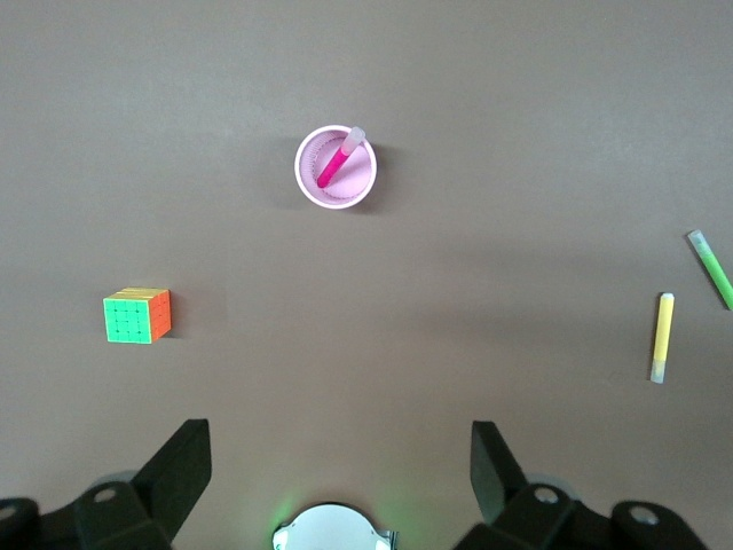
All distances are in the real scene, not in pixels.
What's the straight distance from the point at (201, 500) over to the point at (23, 272)? Roughly is fine. Say it as you would aloud. -> Forty-three centimetres.
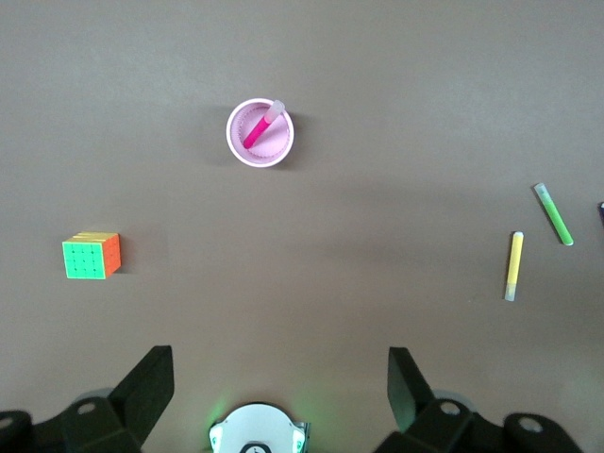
What's the straight distance from the point at (392, 235) over to the point at (487, 25)? Roughly is fine. Say it as you would aloud. -> Thirty-six centimetres.
